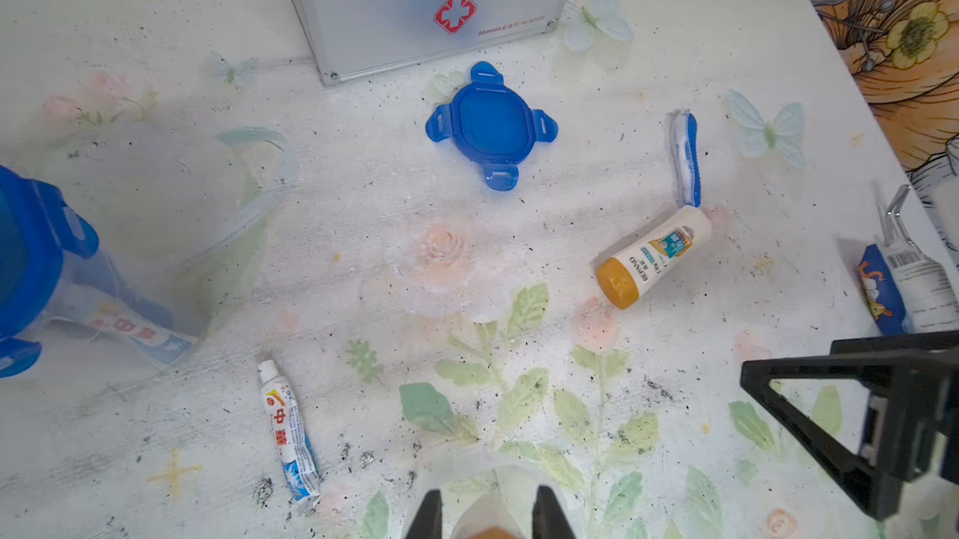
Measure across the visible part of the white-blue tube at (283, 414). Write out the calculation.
Actual span ~ 9.7 cm
Edge pixels: (268, 359), (309, 501)
Span in the image = sqrt((309 - 268)**2 + (501 - 359)**2) = 148 px
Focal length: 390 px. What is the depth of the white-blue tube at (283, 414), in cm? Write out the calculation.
Distance = focal length * actual span / span in the image = 390 * 9.7 / 148 = 25.6 cm
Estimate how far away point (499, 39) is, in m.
0.41
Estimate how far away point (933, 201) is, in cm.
50.7
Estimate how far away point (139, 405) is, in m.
0.28
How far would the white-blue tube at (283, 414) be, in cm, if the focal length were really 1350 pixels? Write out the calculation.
Distance = focal length * actual span / span in the image = 1350 * 9.7 / 148 = 88.5 cm
